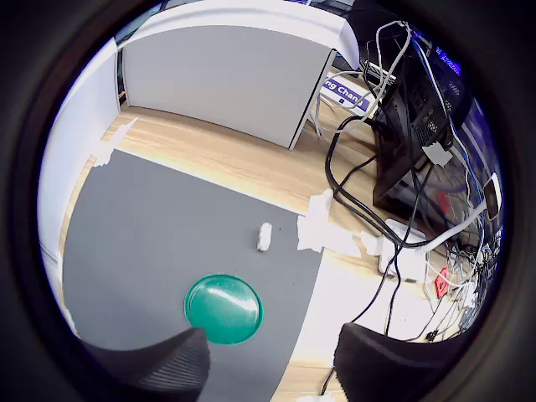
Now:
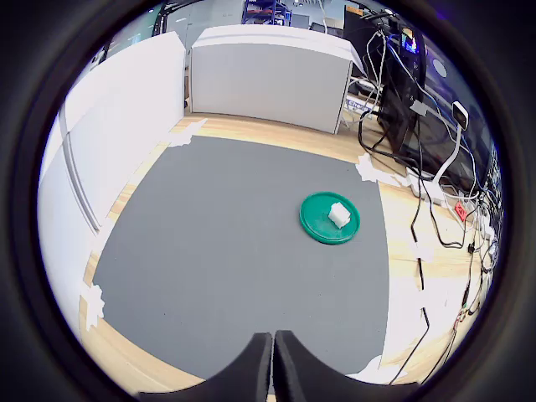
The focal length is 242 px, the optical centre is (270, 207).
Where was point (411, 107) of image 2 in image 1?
[425, 149]
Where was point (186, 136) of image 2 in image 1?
[109, 149]
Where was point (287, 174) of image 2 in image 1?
[188, 232]
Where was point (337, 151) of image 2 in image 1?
[281, 186]
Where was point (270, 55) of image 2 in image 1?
[199, 41]
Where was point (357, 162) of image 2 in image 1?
[304, 211]
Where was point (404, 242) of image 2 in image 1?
[323, 346]
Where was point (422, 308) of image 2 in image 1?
out of view
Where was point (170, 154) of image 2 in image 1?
[92, 179]
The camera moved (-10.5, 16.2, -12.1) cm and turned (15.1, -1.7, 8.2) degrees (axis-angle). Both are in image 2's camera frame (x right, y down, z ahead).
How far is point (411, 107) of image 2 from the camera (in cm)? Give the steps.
In image 1: (425, 149)
Lens distortion: too large to triangulate
Estimated depth ≈ 32.9 cm
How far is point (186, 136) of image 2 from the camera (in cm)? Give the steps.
In image 1: (109, 149)
Lens distortion: too large to triangulate
Estimated depth ≈ 42.8 cm
